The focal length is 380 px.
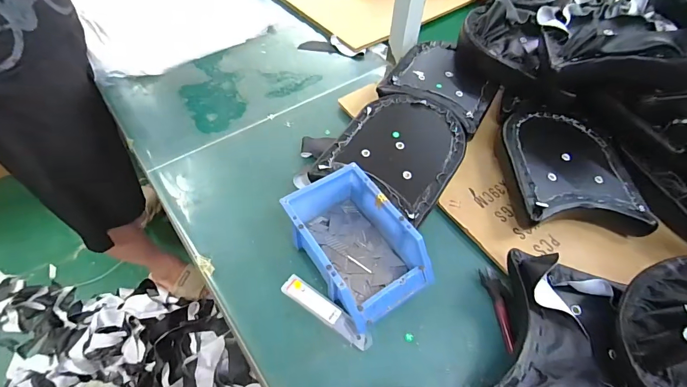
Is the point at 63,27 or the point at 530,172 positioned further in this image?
the point at 63,27

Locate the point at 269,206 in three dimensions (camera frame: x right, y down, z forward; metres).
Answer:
(-0.109, 0.019, 0.553)

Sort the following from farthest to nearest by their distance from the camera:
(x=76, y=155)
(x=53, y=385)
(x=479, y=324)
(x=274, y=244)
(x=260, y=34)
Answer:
(x=53, y=385), (x=260, y=34), (x=76, y=155), (x=274, y=244), (x=479, y=324)

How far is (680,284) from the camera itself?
36.4cm

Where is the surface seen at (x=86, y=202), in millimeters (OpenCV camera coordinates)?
(-507, 17, 743)

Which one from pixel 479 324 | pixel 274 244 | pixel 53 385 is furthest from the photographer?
pixel 53 385

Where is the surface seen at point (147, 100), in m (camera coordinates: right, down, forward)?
(-0.347, -0.164, 0.667)

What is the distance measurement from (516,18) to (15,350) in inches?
59.85

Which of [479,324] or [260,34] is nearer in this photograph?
[479,324]

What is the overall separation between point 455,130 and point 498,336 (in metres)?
0.290

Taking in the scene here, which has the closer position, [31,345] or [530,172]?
[530,172]

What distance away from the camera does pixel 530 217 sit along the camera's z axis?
0.490 m

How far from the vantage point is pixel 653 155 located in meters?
0.568

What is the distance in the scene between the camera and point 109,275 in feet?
4.025

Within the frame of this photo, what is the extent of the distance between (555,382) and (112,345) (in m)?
1.063

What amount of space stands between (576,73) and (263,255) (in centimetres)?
56.9

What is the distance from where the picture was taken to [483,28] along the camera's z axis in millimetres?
640

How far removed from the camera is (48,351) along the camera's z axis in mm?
1069

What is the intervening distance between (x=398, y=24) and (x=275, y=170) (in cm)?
36.1

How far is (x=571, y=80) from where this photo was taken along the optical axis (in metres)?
0.621

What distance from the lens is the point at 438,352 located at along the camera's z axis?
443 millimetres

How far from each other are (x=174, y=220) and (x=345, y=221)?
0.245 m

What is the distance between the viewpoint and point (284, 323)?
1.518 ft
